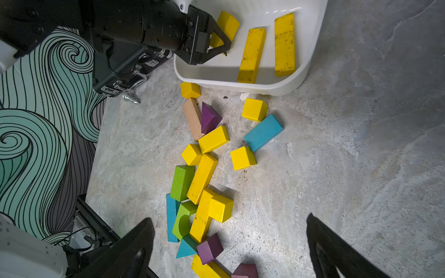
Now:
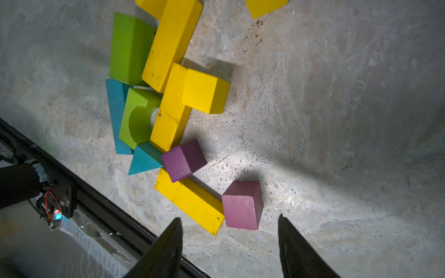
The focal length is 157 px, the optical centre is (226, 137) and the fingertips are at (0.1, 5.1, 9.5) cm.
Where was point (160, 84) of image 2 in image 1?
[196, 200]
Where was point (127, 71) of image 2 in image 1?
[180, 194]
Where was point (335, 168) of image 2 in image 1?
[296, 257]
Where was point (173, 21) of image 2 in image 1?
[204, 168]
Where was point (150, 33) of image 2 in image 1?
[192, 172]
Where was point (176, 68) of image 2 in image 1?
[204, 193]
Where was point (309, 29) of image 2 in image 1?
[268, 177]
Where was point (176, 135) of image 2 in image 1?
[204, 232]
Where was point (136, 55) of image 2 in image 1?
[185, 185]
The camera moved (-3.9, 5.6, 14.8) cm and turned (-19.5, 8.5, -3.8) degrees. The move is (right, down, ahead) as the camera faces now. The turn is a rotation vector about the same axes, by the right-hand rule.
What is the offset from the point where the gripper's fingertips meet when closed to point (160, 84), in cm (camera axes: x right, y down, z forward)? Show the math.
Match in image 1: (196, 200)
Lens distortion: small, but non-square pixels can throw off triangulation
Depth by eye ≈ 16.7 cm
Right of the camera ≈ -7.0 cm
Down from the camera ≈ -5.2 cm
From the fingertips = (right, down, depth) - fingertips = (-7.0, -5.2, 16.7) - (0.1, 5.1, 9.5) = (-7.1, -10.3, 7.2) cm
Would the fingertips close on that exact spot? no
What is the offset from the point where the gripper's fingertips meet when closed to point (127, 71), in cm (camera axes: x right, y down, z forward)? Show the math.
Match in image 1: (180, 194)
Lens distortion: small, but non-square pixels can throw off triangulation
Depth by eye ≈ 16.2 cm
Right of the camera ≈ -10.2 cm
Down from the camera ≈ -6.4 cm
From the fingertips = (right, down, depth) - fingertips = (-10.2, -6.4, 16.2) - (0.1, 5.1, 9.5) = (-10.3, -11.5, 6.7) cm
Would the fingertips close on that exact spot? no
